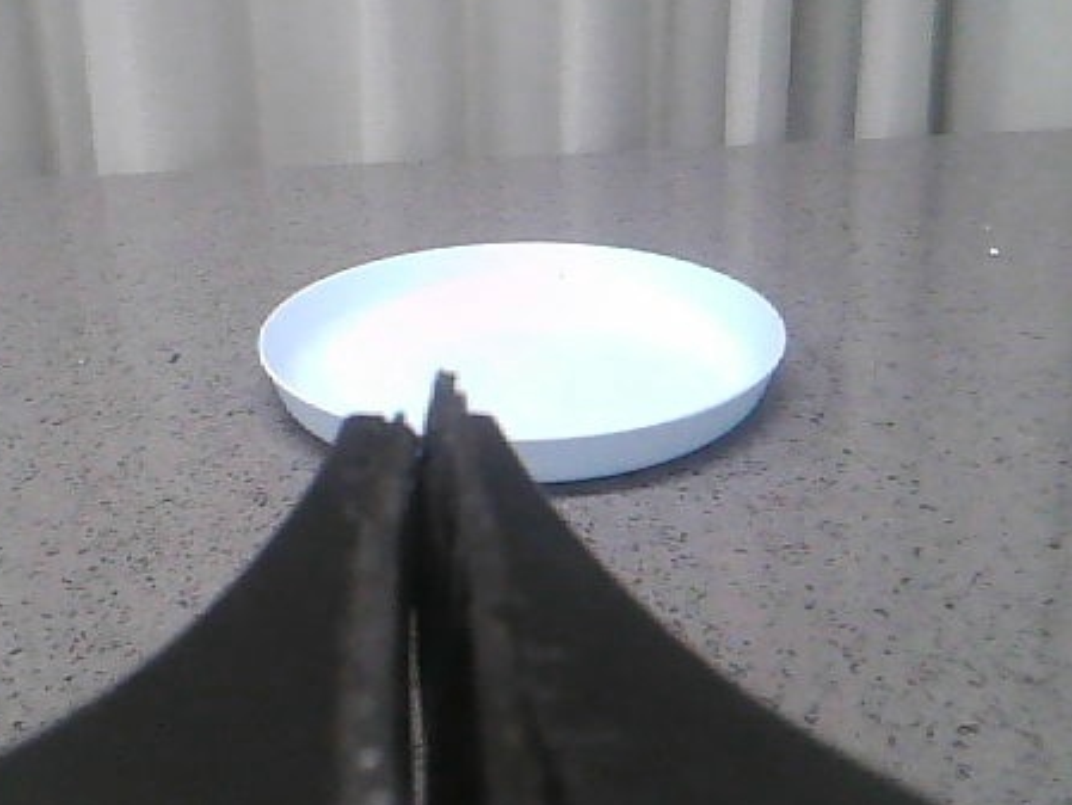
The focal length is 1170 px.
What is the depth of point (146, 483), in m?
0.362
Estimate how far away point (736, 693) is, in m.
0.071
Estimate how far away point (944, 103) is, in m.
0.791
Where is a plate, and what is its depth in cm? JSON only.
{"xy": [524, 352], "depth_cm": 44.7}
